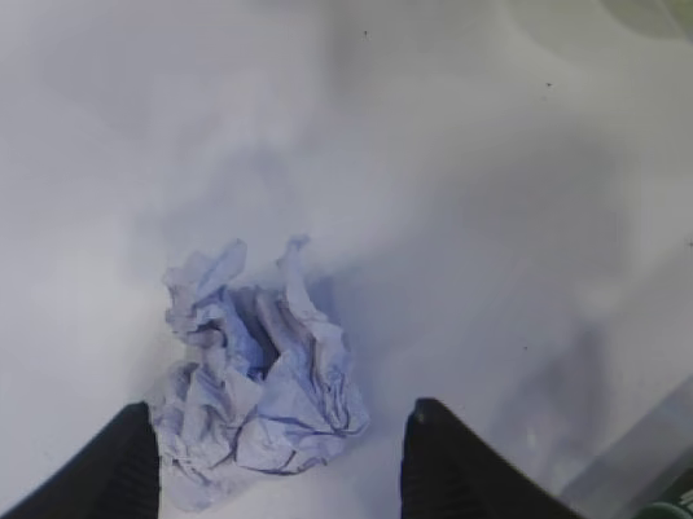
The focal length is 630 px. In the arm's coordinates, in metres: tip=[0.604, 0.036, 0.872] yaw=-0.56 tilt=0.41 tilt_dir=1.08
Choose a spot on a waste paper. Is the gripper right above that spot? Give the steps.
Waste paper: at (254, 375)
Spot straight below the gripper: (276, 382)
Offset right in the picture ≈ -0.006 m
Offset up in the picture ≈ 0.001 m
Picture right, in the arm's axes = (cos(yaw), sin(yaw)) = (cos(-0.56), sin(-0.56)) = (0.847, -0.531)
Picture up, in the arm's axes = (-sin(yaw), cos(yaw)) = (0.531, 0.847)
Move = offset right × picture right + offset up × picture up = -0.006 × (0.847, -0.531) + 0.001 × (0.531, 0.847) = (-0.005, 0.004) m
New position = tip + move = (0.604, 0.036) + (-0.005, 0.004) = (0.599, 0.040) m
Distance to move = √((-0.005)² + 0.004²) = 0.006 m
Lined up (within 0.02 m)? 0.006 < 0.02, so yes
